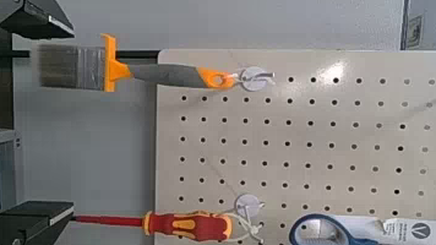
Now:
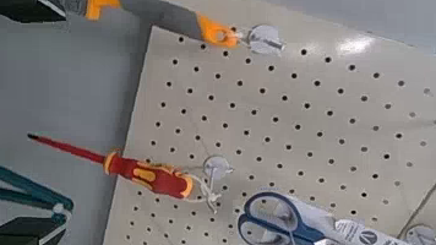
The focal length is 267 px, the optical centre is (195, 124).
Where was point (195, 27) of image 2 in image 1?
[196, 78]
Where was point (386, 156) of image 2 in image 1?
[400, 148]
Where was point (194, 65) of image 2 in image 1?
[200, 116]
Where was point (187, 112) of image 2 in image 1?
[206, 159]
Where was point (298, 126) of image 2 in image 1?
[309, 144]
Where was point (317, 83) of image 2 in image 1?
[312, 102]
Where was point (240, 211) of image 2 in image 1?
[285, 244]
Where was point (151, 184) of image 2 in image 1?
[192, 232]
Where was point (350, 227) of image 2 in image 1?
[399, 225]
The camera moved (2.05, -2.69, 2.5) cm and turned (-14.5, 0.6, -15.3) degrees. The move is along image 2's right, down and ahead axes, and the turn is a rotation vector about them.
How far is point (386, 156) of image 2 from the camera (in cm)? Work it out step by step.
In image 1: (400, 148)
Lens distortion: small
Without the rotation = (400, 148) rotated by (14.5, -0.6, 15.3) degrees = (388, 133)
Disparity in y = 133 - 156 = -23 px
Pixels from centre = 133 - 124 = 9 px
Depth = (focal length · move down - pixels from centre · move ahead) / disparity = (267 · (-2.69) - 9 · 2.5) / (-23) = (-718.23 - 22.5) / (-23) = -740.73 / (-23) = 32.2 cm
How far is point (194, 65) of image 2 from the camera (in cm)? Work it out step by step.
In image 1: (200, 116)
Lens distortion: small
Without the rotation = (200, 116) rotated by (14.5, -0.6, 15.3) degrees = (209, 49)
Disparity in y = 49 - 65 = -16 px
Pixels from centre = 49 - 124 = -75 px
Depth = (focal length · move down - pixels from centre · move ahead) / disparity = (267 · (-2.69) - (-75) · 2.5) / (-16) = (-718.23 - (-187.5)) / (-16) = -530.73 / (-16) = 33.2 cm
